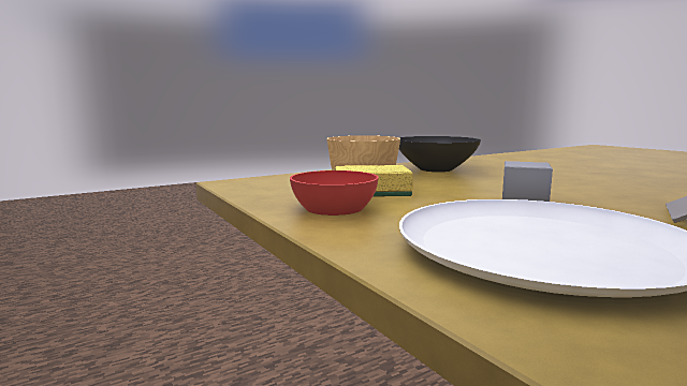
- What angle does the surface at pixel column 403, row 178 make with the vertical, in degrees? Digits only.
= 2
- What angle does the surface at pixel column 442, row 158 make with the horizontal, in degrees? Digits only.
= 49
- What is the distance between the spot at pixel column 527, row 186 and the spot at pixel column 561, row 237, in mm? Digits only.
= 113
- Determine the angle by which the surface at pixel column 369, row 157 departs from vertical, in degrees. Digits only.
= 9
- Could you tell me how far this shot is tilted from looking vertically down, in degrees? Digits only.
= 78
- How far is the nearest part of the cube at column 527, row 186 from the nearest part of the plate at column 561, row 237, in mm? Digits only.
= 19
